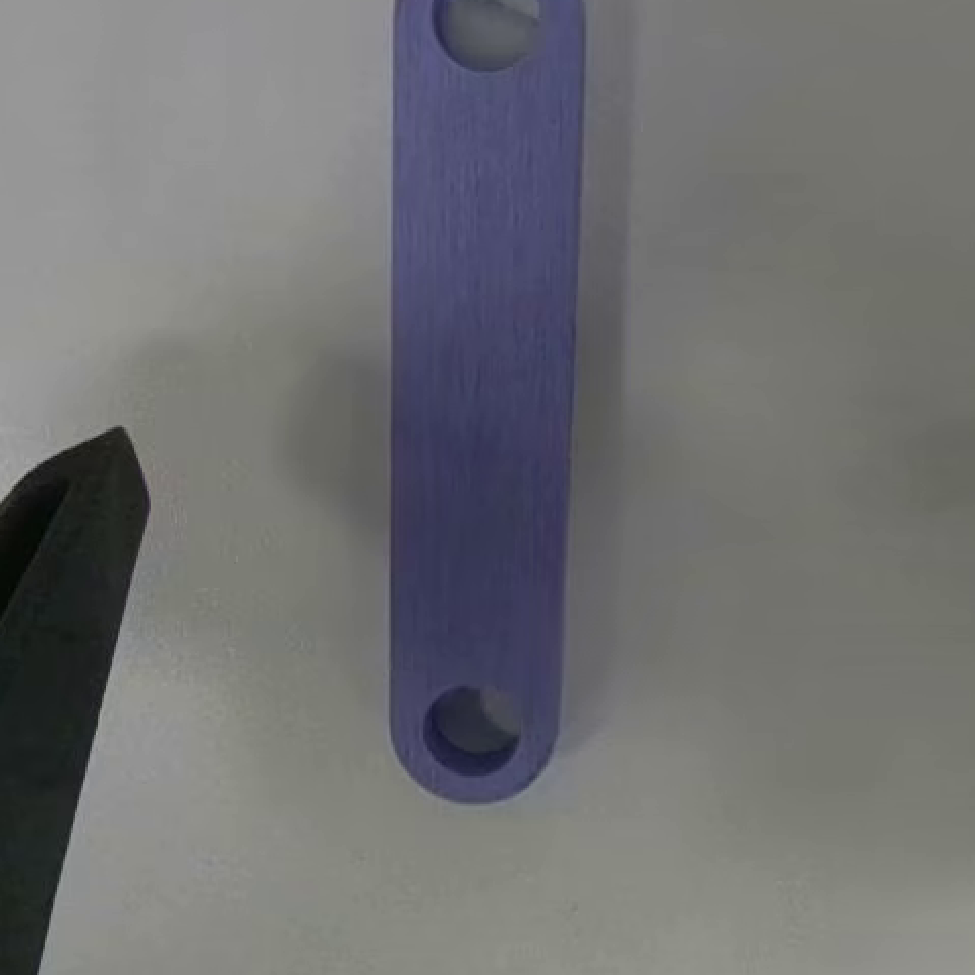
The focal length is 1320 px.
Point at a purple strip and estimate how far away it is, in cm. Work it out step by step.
Location: (483, 241)
Endpoints: (393, 361), (570, 364)
Size in pixels = √((570 − 393)² + (364 − 361)²) = 177 px
Physical size ≈ 1.8 cm
Distance from the camera = focal length × physical size ÷ size in pixels = 1320 × 1.8 ÷ 177 = 13.4 cm
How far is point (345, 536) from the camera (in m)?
0.144
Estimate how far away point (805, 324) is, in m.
0.137
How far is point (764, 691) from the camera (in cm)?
14.4
